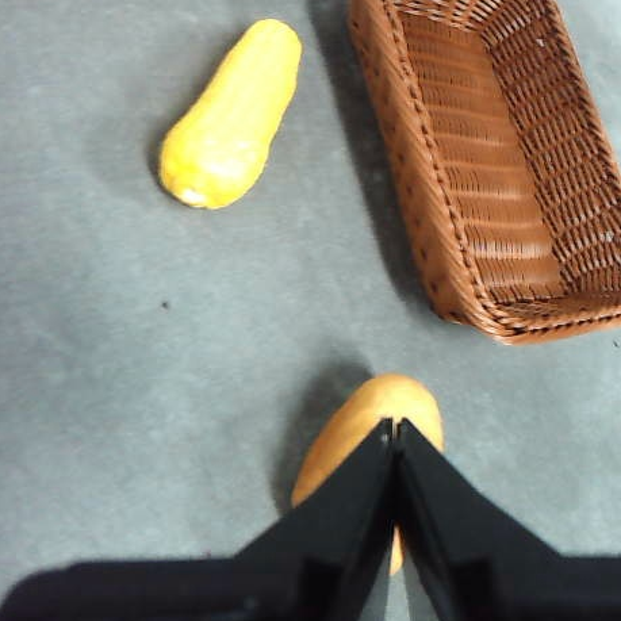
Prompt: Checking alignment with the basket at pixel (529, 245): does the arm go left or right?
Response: right

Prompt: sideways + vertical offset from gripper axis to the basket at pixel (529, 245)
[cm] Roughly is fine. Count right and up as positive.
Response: 10, -4

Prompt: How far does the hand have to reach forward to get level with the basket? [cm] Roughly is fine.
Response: 32

